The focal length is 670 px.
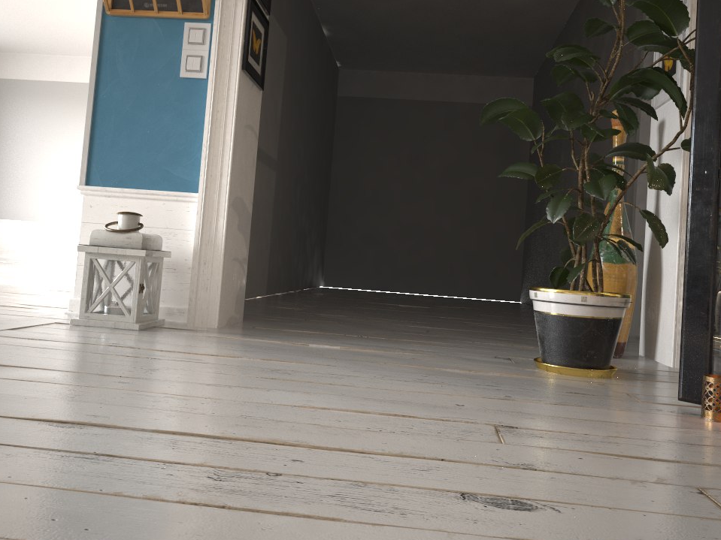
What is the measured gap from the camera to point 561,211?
2.32m

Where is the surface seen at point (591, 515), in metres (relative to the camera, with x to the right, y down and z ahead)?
(0.32, 0.34, 0.95)

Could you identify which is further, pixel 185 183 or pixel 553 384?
pixel 185 183

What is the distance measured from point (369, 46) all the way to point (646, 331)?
5.83 metres

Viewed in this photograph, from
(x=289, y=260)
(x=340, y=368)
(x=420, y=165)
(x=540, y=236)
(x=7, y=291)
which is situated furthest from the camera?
(x=420, y=165)

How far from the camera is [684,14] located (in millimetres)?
2115

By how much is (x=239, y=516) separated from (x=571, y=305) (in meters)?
1.70

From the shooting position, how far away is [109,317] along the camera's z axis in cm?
271

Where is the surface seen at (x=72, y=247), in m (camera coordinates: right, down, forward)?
(-4.03, -0.32, 9.34)

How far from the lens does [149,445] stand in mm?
1132

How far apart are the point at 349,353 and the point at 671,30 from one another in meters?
1.58

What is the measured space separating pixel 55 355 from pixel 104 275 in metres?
0.80

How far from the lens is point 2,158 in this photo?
9.45 meters

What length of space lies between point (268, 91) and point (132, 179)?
245 cm

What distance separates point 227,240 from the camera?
9.86 feet

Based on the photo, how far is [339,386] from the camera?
5.92 ft

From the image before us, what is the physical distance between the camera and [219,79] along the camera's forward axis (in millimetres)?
2966

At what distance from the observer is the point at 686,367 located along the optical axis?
6.22 ft

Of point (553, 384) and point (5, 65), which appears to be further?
point (5, 65)

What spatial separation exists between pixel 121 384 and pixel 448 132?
776 cm

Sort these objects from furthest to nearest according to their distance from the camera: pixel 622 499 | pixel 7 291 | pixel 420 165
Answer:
pixel 420 165
pixel 7 291
pixel 622 499

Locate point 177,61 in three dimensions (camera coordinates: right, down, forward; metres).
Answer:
(-0.85, -0.96, 3.02)
